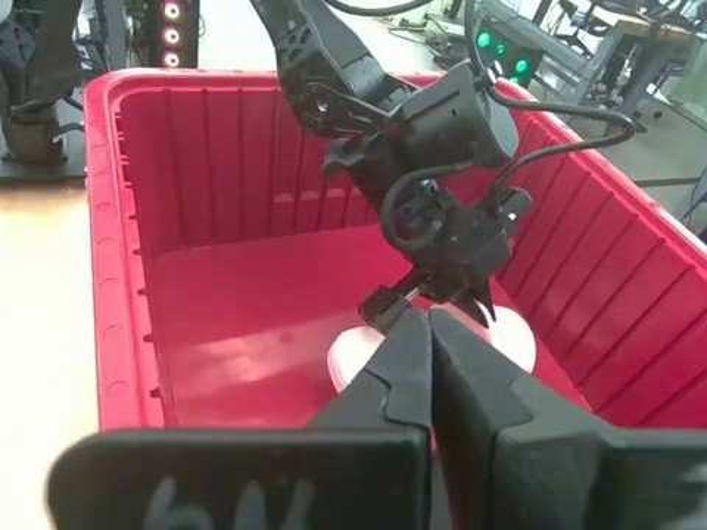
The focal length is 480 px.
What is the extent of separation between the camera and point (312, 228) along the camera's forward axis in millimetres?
617

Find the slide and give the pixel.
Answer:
(513, 349)

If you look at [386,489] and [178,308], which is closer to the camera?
[386,489]

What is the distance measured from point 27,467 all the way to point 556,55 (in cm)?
352.1

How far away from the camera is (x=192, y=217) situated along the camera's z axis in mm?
529

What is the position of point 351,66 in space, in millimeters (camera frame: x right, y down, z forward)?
(-1, -153, 371)

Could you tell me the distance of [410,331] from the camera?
0.304 feet

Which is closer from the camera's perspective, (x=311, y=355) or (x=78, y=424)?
(x=78, y=424)

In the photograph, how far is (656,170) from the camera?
133.34 inches

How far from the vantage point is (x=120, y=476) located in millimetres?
37

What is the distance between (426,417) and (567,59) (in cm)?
356.7

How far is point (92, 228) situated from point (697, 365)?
1.529ft

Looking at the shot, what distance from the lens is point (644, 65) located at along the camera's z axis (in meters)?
3.192

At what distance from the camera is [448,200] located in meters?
0.402

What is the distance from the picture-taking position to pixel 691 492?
0.035 metres

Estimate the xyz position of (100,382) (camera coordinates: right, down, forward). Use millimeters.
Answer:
(-113, 52, 220)

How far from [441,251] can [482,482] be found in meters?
0.336

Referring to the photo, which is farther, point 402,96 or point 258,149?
point 258,149
